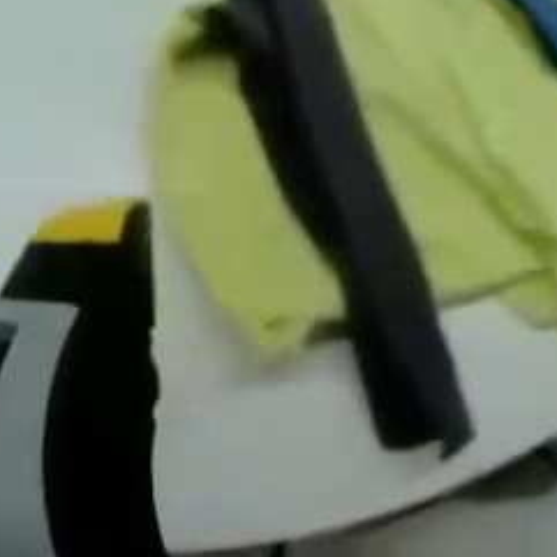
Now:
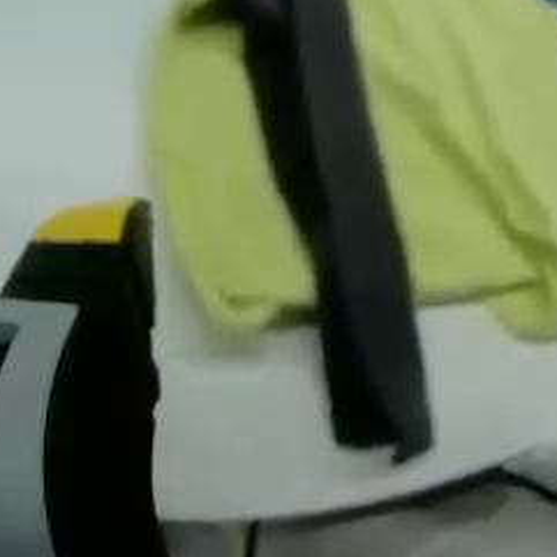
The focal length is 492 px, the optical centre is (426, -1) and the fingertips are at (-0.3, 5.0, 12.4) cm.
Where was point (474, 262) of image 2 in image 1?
[485, 262]
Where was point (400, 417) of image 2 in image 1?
[440, 414]
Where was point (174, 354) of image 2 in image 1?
[221, 378]
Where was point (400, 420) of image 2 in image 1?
[440, 417]
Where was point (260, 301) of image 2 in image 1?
[294, 320]
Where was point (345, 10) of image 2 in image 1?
[331, 32]
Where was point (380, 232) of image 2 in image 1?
[396, 244]
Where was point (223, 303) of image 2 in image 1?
[259, 326]
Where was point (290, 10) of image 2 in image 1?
[278, 36]
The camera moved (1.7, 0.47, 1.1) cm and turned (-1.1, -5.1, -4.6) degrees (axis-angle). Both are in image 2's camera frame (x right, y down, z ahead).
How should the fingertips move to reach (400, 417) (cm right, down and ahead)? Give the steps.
Match in image 1: (440, 414)
Lens distortion: significant, but it mostly cancels in the depth
Without the rotation = (440, 414) rotated by (1.1, 5.1, 4.6) degrees = (451, 401)
Disparity in x = 451 - 400 = 51 px
Pixels from centre = 451 - 426 = 25 px
Depth = (focal length × move right - pixels from centre × move ahead) / disparity = (492 × 1.7 - 25 × 1.1) / 51 = (836.4 - 27.5) / 51 = 808.9 / 51 = 15.9 cm
Right of the camera ≈ -1.1 cm
Down from the camera ≈ 18.5 cm
Offset = (right, down, depth) - fingertips = (-1.1, 18.5, 15.9) - (-0.3, 5.0, 12.4) = (-0.8, 13.5, 3.5) cm
Is that point where the fingertips would close? no
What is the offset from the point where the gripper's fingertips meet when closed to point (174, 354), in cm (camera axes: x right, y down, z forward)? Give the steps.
Match in image 1: (221, 378)
Lens distortion: significant, but it mostly cancels in the depth
Without the rotation = (221, 378) rotated by (1.1, 5.1, 4.6) degrees = (246, 336)
Disparity in x = 246 - 174 = 72 px
Pixels from centre = 246 - 426 = -180 px
Depth = (focal length × move right - pixels from centre × move ahead) / disparity = (492 × 1.7 - (-180) × 1.1) / 72 = (836.4 - (-198)) / 72 = 1034.4 / 72 = 14.4 cm
Right of the camera ≈ -10.5 cm
Down from the camera ≈ 14.8 cm
Offset = (right, down, depth) - fingertips = (-10.5, 14.8, 14.4) - (-0.3, 5.0, 12.4) = (-10.2, 9.8, 2.0) cm
Is that point where the fingertips would close? no
